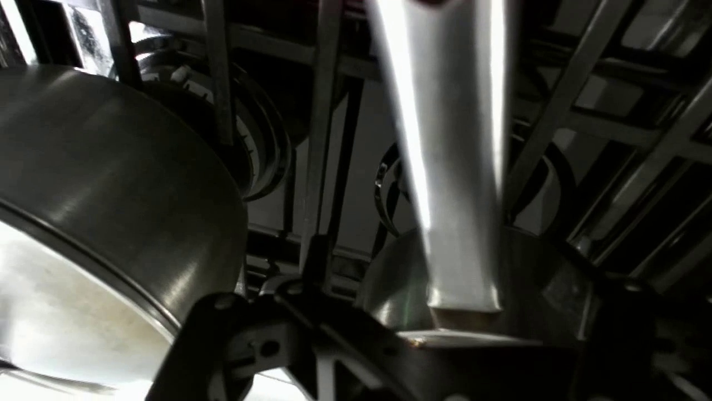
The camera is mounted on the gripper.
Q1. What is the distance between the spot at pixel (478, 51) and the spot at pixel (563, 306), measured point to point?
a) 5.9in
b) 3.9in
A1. b

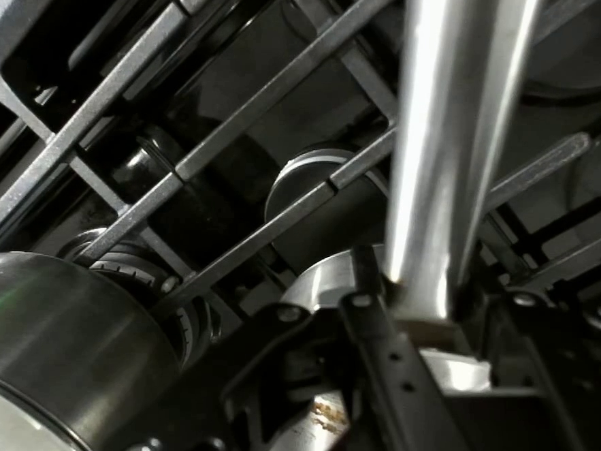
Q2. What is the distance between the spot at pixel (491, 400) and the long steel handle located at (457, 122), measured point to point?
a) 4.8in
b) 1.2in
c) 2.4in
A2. c

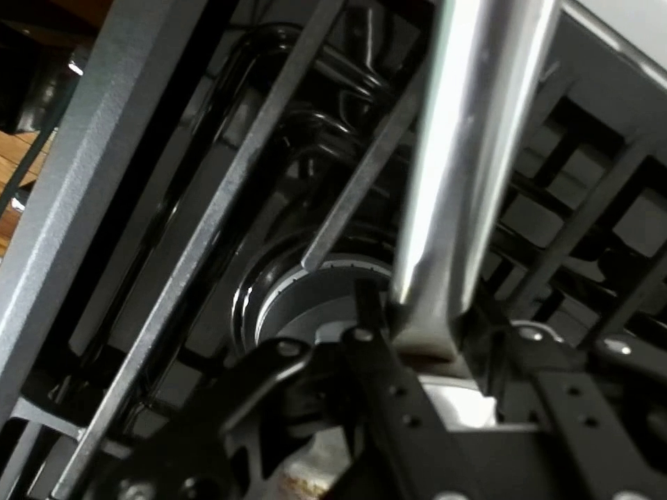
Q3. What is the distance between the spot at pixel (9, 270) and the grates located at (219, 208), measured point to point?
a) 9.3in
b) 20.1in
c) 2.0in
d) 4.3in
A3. d

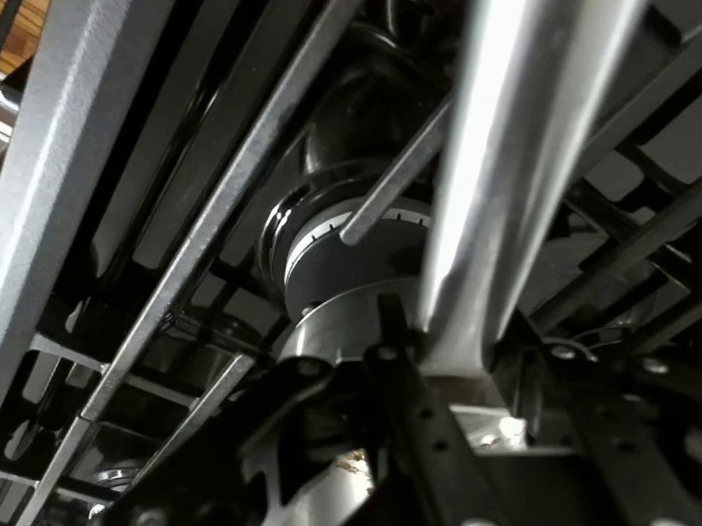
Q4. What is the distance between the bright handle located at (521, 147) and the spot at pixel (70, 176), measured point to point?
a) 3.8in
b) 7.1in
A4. b

